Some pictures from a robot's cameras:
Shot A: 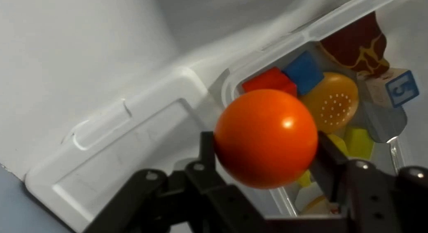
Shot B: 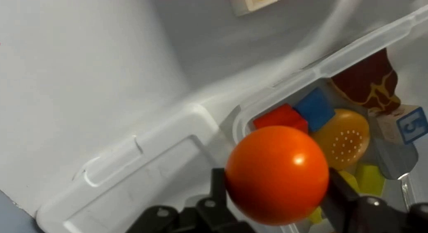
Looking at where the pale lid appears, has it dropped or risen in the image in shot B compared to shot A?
dropped
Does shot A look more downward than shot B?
yes
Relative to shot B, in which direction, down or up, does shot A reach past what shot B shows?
down
